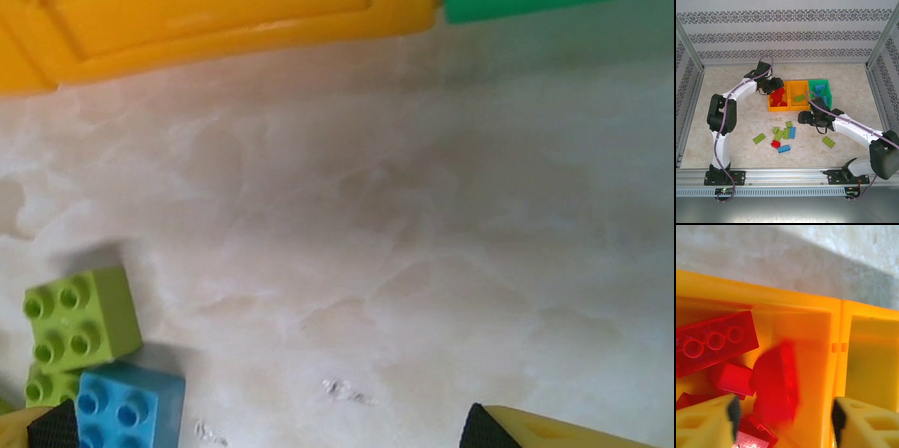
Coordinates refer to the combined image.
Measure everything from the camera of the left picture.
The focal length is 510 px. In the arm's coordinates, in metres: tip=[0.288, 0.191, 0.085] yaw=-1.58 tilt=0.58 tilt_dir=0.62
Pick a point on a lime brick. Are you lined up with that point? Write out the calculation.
Lime brick: at (82, 332)
Where the gripper would land: (352, 350)
Error right in the picture ≈ -0.086 m
Error up in the picture ≈ 0.005 m
Picture right, in the arm's axes = (cos(yaw), sin(yaw)) = (cos(-1.58), sin(-1.58)) = (-0.009, -1.000)
Picture up, in the arm's axes = (-sin(yaw), cos(yaw)) = (1.000, -0.009)
Move = error right × picture right + error up × picture up = -0.086 × (-0.009, -1.000) + 0.005 × (1.000, -0.009) = (0.006, 0.086) m
Goal = tip + move = (0.288, 0.191) + (0.006, 0.086) = (0.294, 0.277) m
Distance to move = √(0.006² + 0.086²) = 0.086 m
Lined up (within 0.02 m)? 0.086 ≥ 0.02, so no
